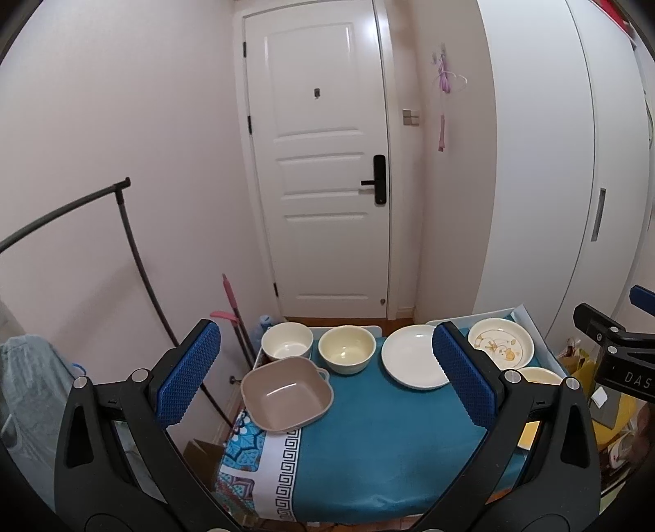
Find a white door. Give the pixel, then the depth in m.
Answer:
(324, 164), 1.313 m

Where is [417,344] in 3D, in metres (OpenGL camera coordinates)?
(0.229, -0.199, -0.583)

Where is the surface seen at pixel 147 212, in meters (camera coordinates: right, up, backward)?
(-0.576, 0.171, -0.653)

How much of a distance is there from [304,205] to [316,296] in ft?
2.010

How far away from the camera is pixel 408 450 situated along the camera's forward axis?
35.2 cm

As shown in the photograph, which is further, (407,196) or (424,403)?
(407,196)

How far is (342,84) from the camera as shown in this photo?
110.8 centimetres

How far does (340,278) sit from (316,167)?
0.691 m

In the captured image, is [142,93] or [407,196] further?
[407,196]

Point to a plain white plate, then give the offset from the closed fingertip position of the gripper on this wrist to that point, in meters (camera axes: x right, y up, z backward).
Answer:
(414, 362), offset (0.207, -0.194, -0.407)

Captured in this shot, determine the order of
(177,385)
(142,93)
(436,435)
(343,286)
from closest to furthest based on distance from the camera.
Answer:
(177,385), (436,435), (142,93), (343,286)

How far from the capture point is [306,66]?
42.96 inches

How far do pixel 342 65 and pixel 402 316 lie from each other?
161.5 cm

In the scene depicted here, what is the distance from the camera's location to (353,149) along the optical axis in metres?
1.249

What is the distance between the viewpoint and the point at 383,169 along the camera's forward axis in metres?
1.266

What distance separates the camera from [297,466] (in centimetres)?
34.3

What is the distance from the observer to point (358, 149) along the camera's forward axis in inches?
48.98

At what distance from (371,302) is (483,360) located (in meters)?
1.580

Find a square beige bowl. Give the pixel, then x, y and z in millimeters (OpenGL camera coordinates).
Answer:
[287,393], at (-85, -276, -491)

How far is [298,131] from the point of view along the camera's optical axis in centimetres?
126.2

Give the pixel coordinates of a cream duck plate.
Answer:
[500, 342]

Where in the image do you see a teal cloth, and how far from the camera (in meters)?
(389, 442), 0.375 meters

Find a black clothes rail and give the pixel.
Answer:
(131, 246)
